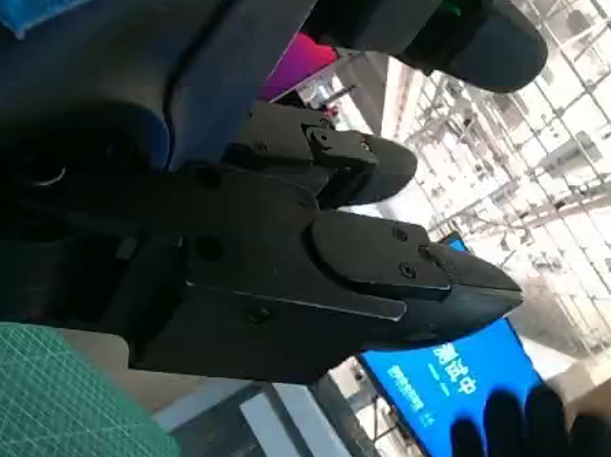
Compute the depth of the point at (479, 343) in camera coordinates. 130.2 cm
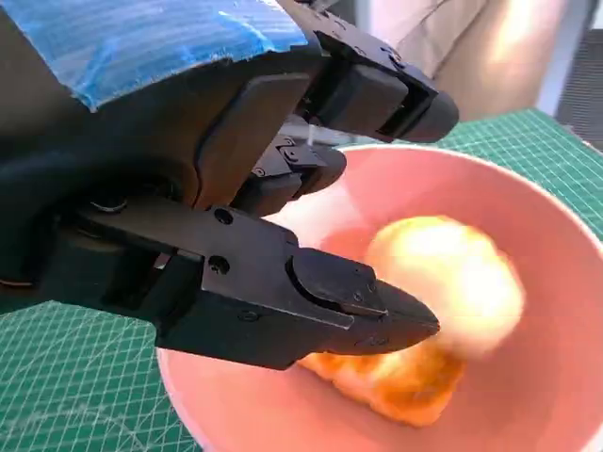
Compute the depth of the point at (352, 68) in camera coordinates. 9.2 cm
